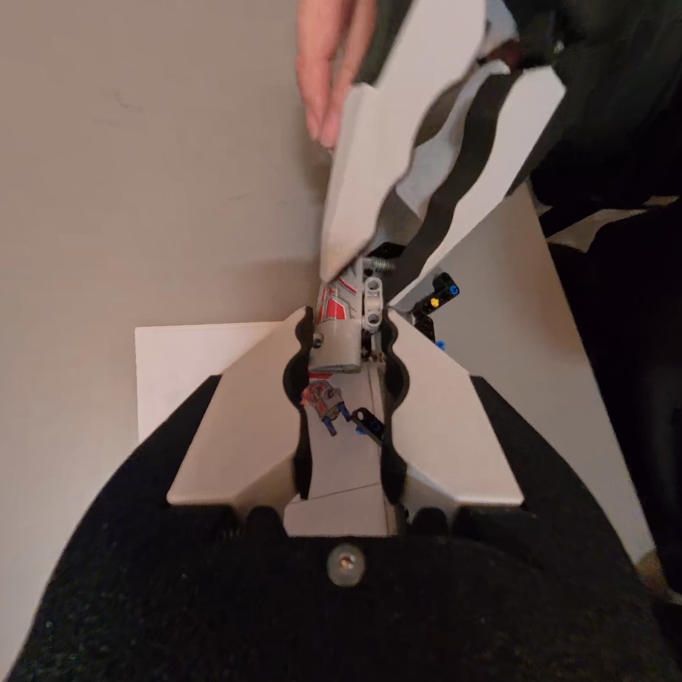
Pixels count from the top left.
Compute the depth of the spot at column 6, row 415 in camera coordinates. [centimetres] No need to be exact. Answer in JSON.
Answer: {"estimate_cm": 14}
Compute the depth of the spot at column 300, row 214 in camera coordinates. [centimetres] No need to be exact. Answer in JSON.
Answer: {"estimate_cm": 20}
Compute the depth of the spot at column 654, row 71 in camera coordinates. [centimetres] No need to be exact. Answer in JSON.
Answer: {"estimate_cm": 21}
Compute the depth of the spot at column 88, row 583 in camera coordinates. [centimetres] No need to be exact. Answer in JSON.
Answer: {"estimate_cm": 5}
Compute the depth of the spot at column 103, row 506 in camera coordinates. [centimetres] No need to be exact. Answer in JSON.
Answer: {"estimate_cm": 6}
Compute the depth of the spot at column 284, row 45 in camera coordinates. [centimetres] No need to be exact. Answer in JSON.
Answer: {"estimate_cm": 22}
